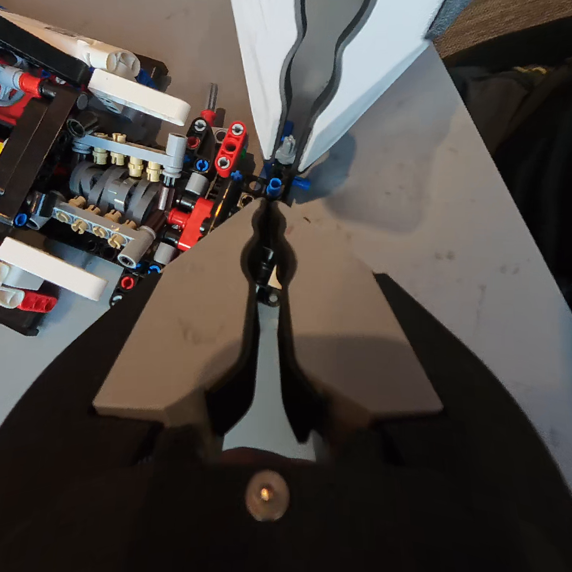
Estimate depth: the spot at pixel x=430, y=490. Answer in inches. Roughly is fine. Answer: 2
What's the distance between the spot at pixel x=351, y=104 and the spot at pixel x=385, y=236, in inches? Roughly is fine. Answer: 3
What distance separates the spot at pixel x=22, y=254 from the camera, in inches? Roughly is fine. Answer: 5
Less than 3.8in from the camera: is that where the grey table at x=425, y=229 is? (yes/no) Answer: No.
Camera distance of the spot at pixel x=150, y=414, in inches? Roughly is fine. Answer: 3
Estimate the true distance between the grey table at x=425, y=229 and the spot at pixel x=430, y=490. Answer in inches. Roughly is fine. Answer: 6
